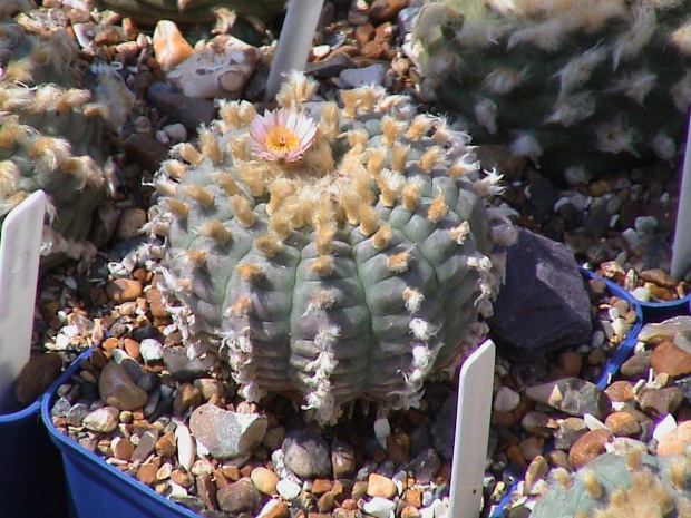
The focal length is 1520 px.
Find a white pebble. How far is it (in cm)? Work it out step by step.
Position in the image: (184, 446)
Opposite edges: (181, 422), (188, 470)
Size in the image = √((188 - 181)² + (470 - 422)²) = 49 px
Real size ≈ 1.6 cm
Distance = focal length × real size / size in the image = 1520 × 1.6 / 49 = 49.6 cm
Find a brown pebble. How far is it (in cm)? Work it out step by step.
Position in the image: (589, 447)
Opposite edges: (571, 461), (609, 430)
Size in the image = √((609 - 571)² + (461 - 430)²) = 49 px
Real size ≈ 1.6 cm
Distance = focal length × real size / size in the image = 1520 × 1.6 / 49 = 49.6 cm
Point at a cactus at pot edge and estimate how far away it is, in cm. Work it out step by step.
Position in the image: (331, 246)
Opposite edges: (161, 203), (495, 286)
Size in the image = √((495 - 161)² + (286 - 203)²) = 344 px
Real size ≈ 10.7 cm
Distance = focal length × real size / size in the image = 1520 × 10.7 / 344 = 47.3 cm
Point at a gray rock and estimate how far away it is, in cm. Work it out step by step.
Position in the image: (539, 300)
Opposite edges: (535, 358), (545, 237)
Size in the image = √((545 - 535)² + (358 - 237)²) = 121 px
Real size ≈ 4.4 cm
Distance = focal length × real size / size in the image = 1520 × 4.4 / 121 = 55.3 cm
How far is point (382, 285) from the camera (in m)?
0.462
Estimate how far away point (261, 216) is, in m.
0.469
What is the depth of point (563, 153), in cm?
60.9
